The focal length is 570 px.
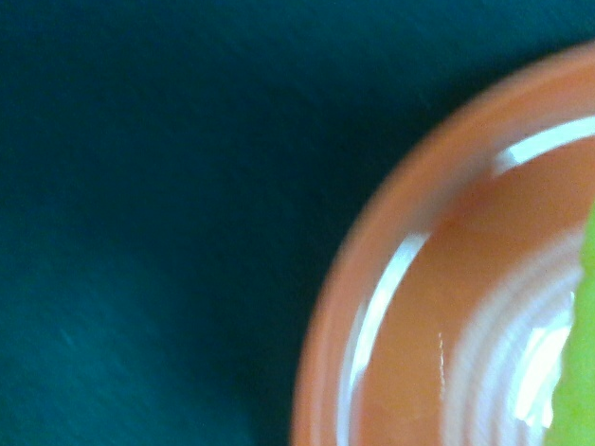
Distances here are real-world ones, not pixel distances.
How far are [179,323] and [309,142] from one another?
5.8 cm

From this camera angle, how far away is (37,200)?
5.91 inches

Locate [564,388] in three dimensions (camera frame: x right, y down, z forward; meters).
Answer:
(0.066, 0.041, 0.144)

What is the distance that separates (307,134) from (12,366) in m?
0.097

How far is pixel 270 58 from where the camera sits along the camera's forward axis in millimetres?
149

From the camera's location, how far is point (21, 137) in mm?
150

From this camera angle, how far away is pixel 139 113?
5.89 inches

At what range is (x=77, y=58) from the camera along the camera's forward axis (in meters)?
0.150

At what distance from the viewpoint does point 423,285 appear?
0.143 meters

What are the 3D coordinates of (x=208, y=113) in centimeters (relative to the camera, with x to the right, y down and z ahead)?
(-2.3, -2.8, 14.9)

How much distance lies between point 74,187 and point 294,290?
63 millimetres

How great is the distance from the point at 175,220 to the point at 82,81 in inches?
1.69

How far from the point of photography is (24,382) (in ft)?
0.492

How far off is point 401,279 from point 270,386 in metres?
0.043

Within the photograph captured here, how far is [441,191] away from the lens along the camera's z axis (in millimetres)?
138

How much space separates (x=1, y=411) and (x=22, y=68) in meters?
0.089

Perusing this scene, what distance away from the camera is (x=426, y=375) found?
0.144 meters

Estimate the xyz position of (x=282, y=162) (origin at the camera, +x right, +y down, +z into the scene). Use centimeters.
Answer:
(-0.4, -1.6, 14.9)
